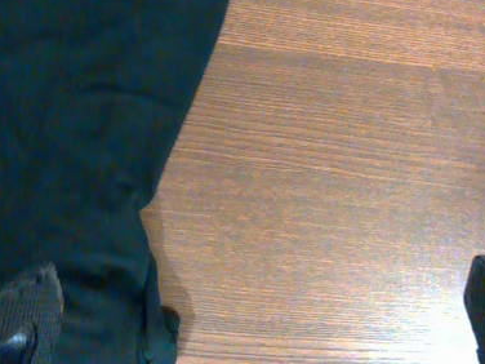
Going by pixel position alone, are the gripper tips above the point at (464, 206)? no
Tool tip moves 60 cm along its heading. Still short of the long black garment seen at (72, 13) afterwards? no
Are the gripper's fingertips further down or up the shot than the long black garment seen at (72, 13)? down
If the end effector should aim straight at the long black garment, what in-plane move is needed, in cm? left 16.9 cm and up 0.5 cm
